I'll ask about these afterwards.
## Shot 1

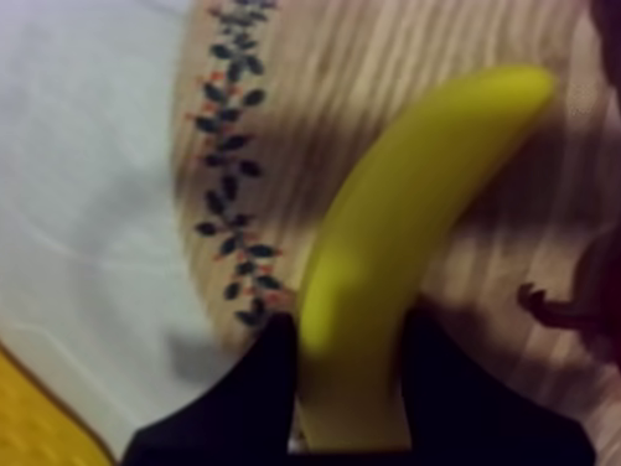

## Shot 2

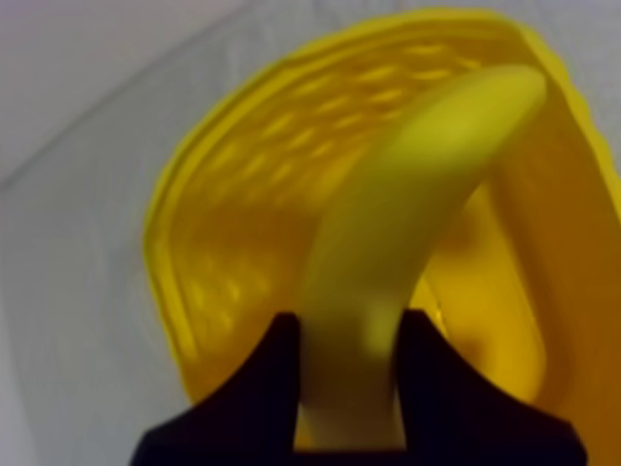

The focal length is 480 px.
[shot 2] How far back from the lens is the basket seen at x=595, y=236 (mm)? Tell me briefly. Approximately 159 mm.
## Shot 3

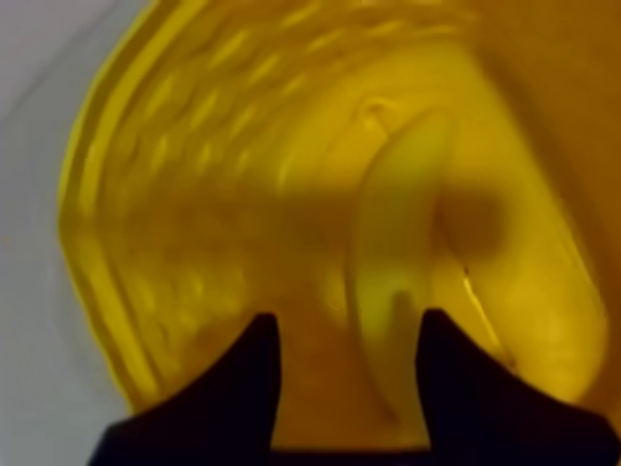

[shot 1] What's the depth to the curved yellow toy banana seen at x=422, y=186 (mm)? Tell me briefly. Maybe 133 mm.
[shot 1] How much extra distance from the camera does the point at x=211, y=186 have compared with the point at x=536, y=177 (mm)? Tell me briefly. Just about 23 mm.
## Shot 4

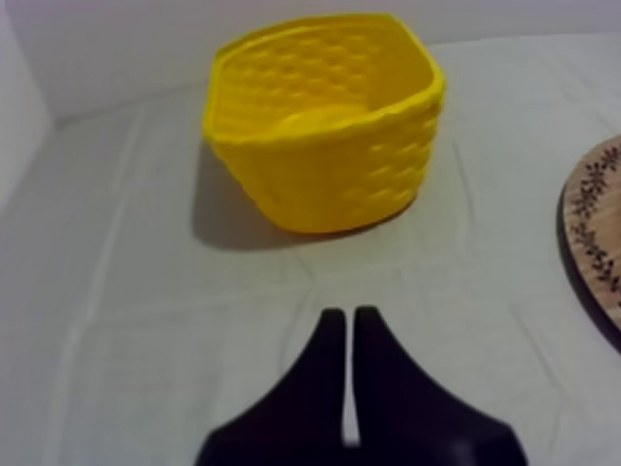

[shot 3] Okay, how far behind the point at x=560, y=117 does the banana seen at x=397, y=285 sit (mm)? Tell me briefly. Roughly 33 mm farther from the camera.
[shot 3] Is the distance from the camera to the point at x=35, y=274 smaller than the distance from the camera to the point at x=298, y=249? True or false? false
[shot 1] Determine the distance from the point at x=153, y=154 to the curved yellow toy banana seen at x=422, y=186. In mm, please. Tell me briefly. Just about 111 mm.
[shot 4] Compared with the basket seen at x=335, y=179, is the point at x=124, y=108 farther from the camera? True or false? true
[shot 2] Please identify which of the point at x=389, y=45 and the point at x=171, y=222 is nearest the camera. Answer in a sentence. The point at x=389, y=45 is closer.
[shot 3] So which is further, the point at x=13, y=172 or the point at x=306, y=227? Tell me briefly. The point at x=13, y=172, I'd say.
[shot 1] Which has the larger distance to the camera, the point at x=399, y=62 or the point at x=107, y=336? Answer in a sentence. The point at x=107, y=336, it's more distant.
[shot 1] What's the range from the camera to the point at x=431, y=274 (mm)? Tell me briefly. 161 mm from the camera.
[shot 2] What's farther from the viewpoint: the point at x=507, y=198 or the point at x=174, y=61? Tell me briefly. Probably the point at x=174, y=61.
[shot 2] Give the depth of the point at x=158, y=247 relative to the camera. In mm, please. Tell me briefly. Approximately 206 mm.
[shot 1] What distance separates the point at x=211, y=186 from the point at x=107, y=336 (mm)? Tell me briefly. About 106 mm apart.
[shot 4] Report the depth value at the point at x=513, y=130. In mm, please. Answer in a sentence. The depth is 482 mm.
